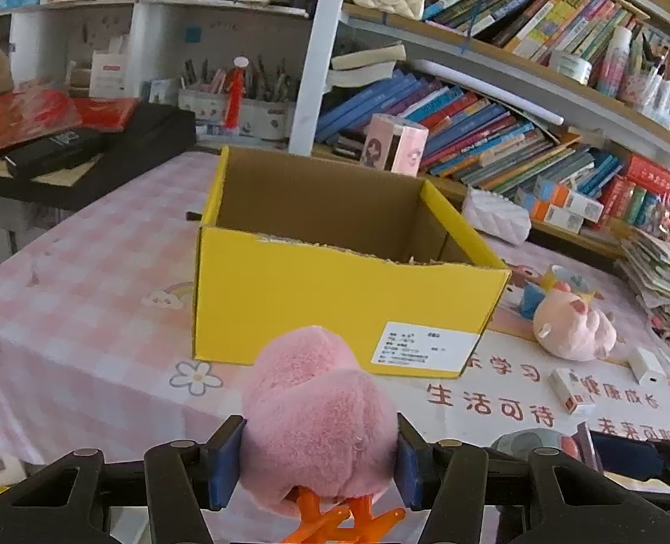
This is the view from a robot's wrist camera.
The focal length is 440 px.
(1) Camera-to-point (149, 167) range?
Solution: The depth is 69.7 centimetres.
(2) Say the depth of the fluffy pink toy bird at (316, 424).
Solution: Close to 11.3 centimetres.
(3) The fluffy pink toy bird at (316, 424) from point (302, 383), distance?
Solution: Roughly 1.7 centimetres.
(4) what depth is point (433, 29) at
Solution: Its depth is about 68.2 centimetres.
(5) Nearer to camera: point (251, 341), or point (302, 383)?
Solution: It's point (302, 383).
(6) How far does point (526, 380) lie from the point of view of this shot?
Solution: Depth: 41.3 centimetres.
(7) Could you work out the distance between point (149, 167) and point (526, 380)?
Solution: About 65.3 centimetres, straight-line.
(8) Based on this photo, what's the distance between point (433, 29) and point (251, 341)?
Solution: I get 64.5 centimetres.
